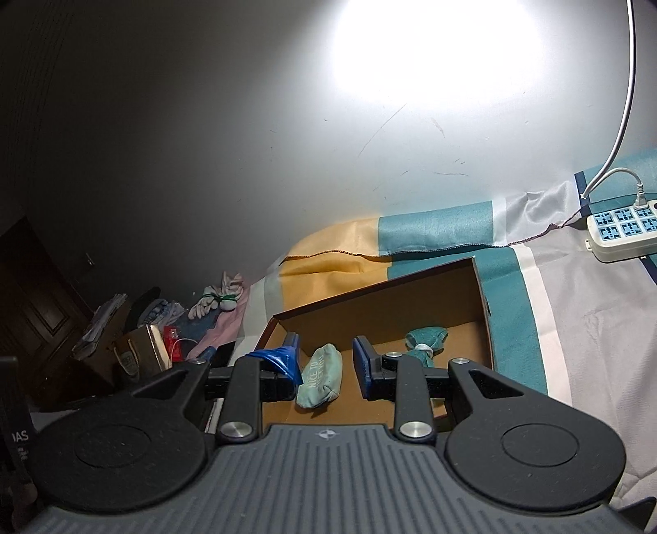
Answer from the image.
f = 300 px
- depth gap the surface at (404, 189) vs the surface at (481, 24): 0.241m
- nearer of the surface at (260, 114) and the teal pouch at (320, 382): The teal pouch at (320, 382)
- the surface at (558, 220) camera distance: 0.428m
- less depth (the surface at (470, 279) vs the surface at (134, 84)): The surface at (470, 279)
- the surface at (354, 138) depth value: 0.555m
